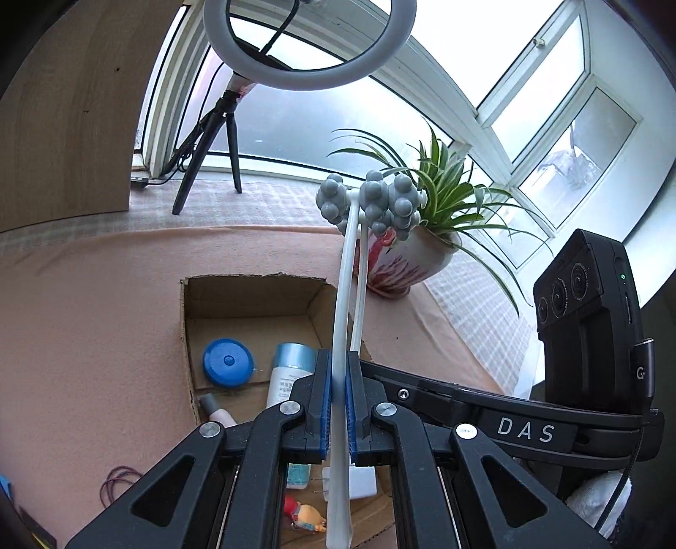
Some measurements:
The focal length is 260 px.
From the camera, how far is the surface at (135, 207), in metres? 0.286 m
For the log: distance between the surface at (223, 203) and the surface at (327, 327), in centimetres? 27.8 cm
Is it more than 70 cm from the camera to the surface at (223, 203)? nope
